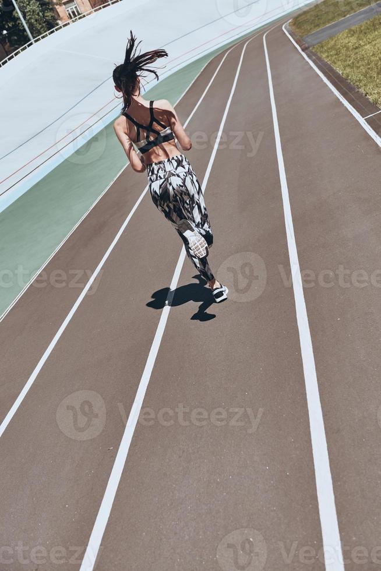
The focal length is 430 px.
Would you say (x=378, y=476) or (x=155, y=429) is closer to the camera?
(x=378, y=476)

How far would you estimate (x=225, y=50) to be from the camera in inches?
1286

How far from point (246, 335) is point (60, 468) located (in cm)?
248

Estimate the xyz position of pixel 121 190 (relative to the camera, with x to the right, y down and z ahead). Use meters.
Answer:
(-1.99, -2.72, 12.45)

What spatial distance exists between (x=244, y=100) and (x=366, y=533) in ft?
49.7

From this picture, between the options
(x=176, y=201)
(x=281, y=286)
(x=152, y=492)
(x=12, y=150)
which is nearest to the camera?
(x=152, y=492)

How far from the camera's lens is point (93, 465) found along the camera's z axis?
4.39 meters

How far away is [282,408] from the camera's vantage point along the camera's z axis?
13.3 feet

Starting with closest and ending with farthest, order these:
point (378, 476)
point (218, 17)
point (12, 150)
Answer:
point (378, 476) → point (12, 150) → point (218, 17)

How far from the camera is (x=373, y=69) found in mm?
11445

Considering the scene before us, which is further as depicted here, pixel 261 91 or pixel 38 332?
pixel 261 91

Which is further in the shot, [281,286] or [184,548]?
[281,286]

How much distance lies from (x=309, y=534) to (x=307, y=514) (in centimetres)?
14

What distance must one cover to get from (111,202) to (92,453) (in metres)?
8.46

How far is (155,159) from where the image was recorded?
4.73m

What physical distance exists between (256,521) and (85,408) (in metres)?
2.64

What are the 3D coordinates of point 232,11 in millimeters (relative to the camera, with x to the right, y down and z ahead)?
(4475, -28979, 45812)

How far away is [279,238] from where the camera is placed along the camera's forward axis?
6.75 metres

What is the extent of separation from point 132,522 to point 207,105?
55.7 ft

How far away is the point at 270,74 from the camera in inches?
683

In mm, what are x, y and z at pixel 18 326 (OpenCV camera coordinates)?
(-3146, 753, 7930)

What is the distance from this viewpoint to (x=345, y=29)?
18500 mm

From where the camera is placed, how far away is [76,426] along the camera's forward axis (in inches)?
196
